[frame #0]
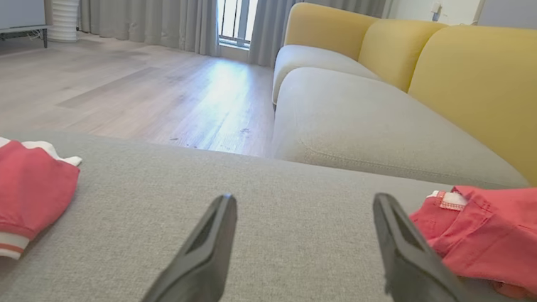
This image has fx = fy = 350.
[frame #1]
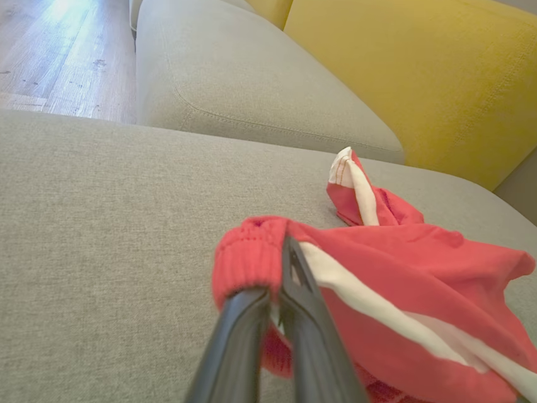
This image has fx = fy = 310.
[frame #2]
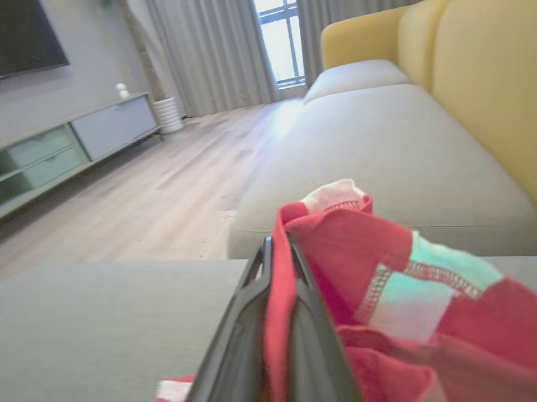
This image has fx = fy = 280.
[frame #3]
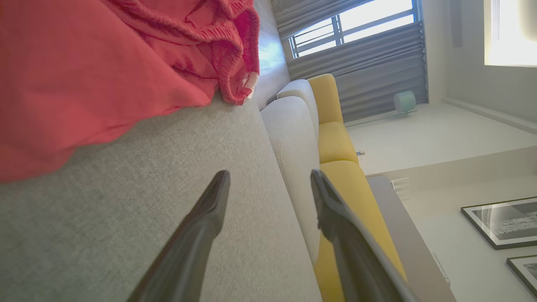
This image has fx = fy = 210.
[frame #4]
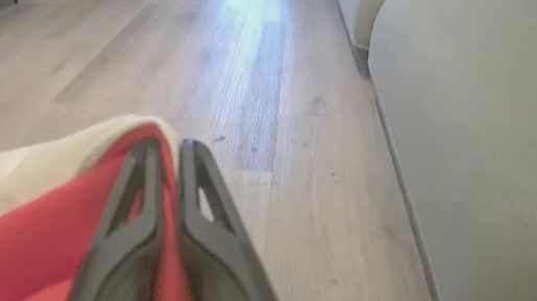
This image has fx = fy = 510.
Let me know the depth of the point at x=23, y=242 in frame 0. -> Maybe 0.25m.
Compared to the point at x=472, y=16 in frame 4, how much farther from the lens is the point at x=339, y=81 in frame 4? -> It's 0.60m deeper.
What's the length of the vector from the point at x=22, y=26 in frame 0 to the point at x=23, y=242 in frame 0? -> roughly 2.77m
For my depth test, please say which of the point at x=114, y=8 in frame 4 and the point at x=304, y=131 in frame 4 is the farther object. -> That's the point at x=114, y=8 in frame 4.
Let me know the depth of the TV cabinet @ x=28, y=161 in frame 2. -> Its depth is about 1.80m.
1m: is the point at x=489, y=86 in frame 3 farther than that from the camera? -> Yep.
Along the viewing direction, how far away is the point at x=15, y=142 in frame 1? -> It's about 0.24m away.
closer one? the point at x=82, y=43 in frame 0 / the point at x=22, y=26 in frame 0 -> The point at x=22, y=26 in frame 0 is nearer.
